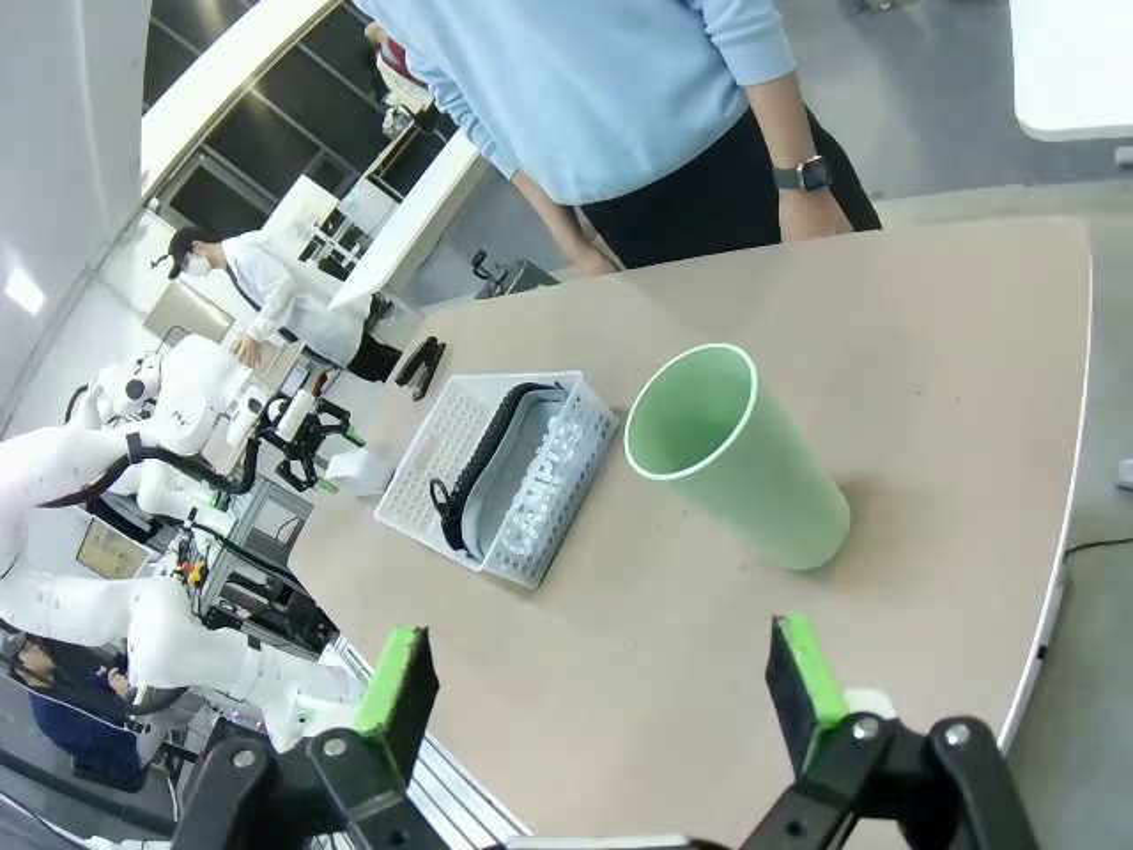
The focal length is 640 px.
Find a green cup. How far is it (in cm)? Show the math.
Pixel: (749, 461)
Edge pixels: (688, 502), (795, 429)
Size in pixels = sqrt((795 - 688)**2 + (502 - 429)**2) = 130 px
Actual size ~ 7.0 cm
Depth = focal length * actual size / size in pixels = 640 * 7.0 / 130 = 34.5 cm
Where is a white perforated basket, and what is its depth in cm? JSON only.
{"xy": [579, 434], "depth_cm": 60.4}
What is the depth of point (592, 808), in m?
0.427
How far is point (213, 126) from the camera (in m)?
4.573
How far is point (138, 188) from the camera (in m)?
3.884
